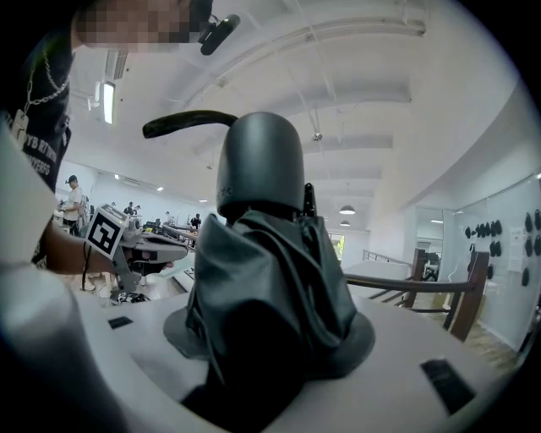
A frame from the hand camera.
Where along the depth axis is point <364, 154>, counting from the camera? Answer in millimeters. 2761 millimeters
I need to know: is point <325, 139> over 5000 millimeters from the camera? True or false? False
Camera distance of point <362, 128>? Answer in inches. 80.1 inches
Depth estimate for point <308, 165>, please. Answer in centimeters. 400.3 centimeters
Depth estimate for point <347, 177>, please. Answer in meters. 3.873 meters
